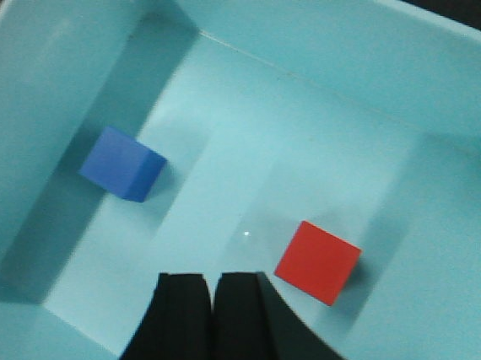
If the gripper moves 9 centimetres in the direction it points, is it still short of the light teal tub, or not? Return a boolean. true
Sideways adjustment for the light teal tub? 6.7 centimetres to the right
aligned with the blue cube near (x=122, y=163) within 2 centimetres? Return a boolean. false
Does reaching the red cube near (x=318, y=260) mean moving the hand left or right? right
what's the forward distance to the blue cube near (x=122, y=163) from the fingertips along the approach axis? 15.9 centimetres
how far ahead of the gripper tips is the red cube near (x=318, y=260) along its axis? 9.6 centimetres
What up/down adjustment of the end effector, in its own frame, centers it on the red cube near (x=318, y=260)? 4.8 centimetres down
